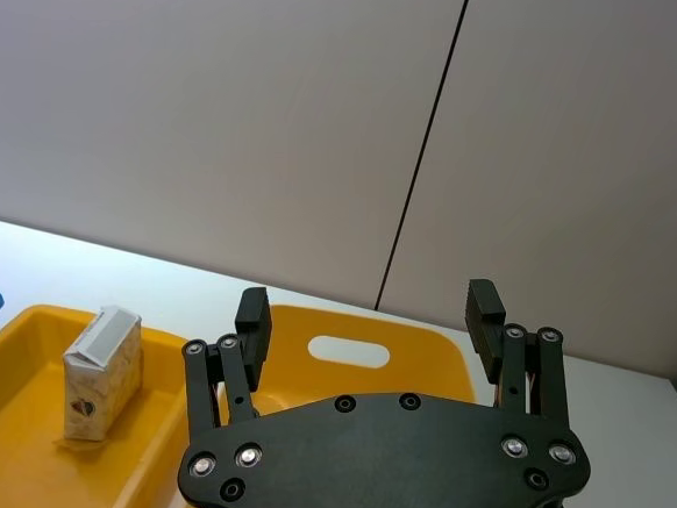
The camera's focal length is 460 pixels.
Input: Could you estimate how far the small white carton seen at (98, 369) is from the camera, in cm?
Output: ~34.6 centimetres
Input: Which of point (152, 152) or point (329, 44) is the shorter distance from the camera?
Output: Point (329, 44)
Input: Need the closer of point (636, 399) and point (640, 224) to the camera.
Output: Point (640, 224)
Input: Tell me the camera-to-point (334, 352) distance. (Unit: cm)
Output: ~55.6 centimetres
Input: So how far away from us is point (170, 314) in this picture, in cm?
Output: ~55.3 centimetres
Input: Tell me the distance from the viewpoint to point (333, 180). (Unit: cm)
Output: ~54.3 centimetres
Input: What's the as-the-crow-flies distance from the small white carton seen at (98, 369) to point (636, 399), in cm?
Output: ~62.3 centimetres
